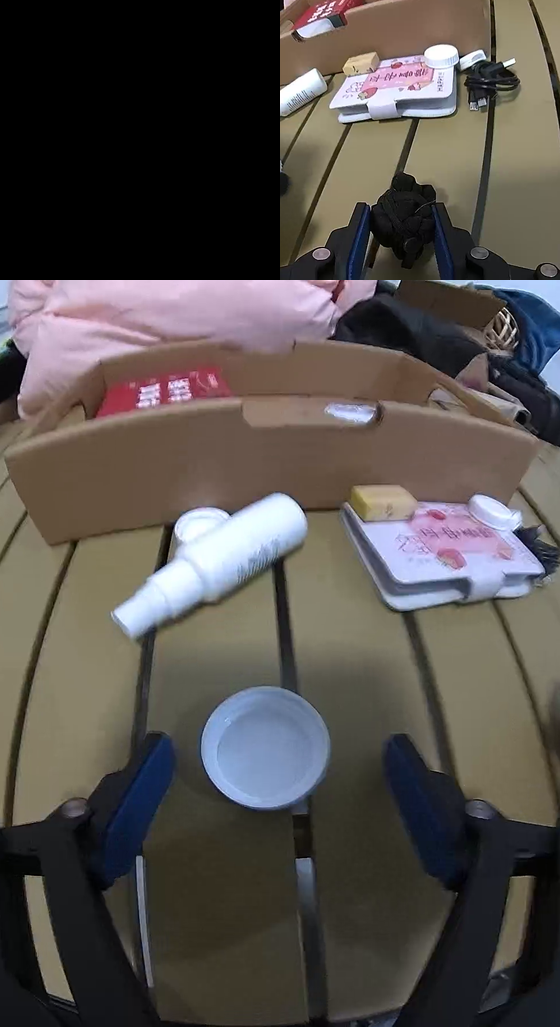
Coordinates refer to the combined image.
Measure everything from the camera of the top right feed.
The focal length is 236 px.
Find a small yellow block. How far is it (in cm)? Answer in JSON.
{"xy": [361, 64], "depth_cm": 20.6}
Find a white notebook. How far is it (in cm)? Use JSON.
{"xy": [400, 91], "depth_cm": 17.6}
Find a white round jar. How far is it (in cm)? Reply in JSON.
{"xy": [441, 57], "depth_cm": 18.1}
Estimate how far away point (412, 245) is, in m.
0.099
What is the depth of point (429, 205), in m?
0.110
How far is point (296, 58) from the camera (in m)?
0.243
